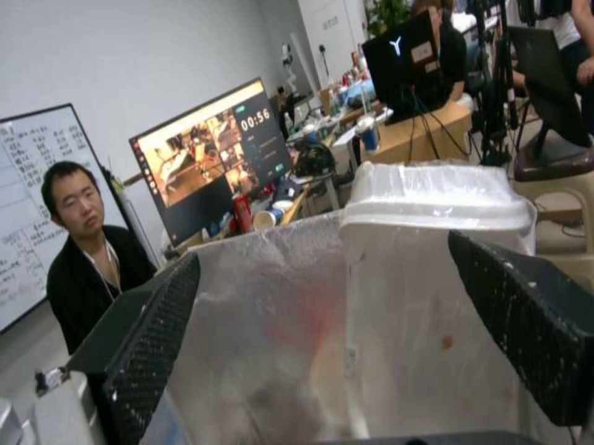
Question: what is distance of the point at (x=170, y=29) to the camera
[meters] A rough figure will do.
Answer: 3.5

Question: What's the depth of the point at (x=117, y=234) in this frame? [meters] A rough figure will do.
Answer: 1.6

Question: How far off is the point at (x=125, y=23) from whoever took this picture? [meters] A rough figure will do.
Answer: 3.0

